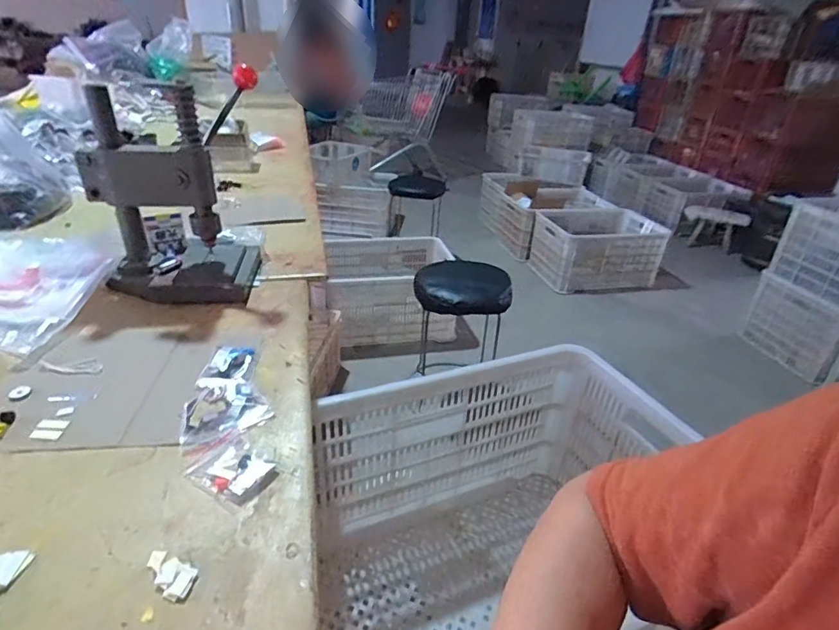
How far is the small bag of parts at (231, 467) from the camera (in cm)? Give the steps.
Edge pixels: (187, 453), (250, 501)
True size ≈ 7.5 cm
Size in pixels = √((250 − 187)² + (501 − 453)²) = 79 px
Focal length ≈ 480 px
Distance = focal length × true size ÷ size in pixels = 480 × 7.5 ÷ 79 = 45.6 cm
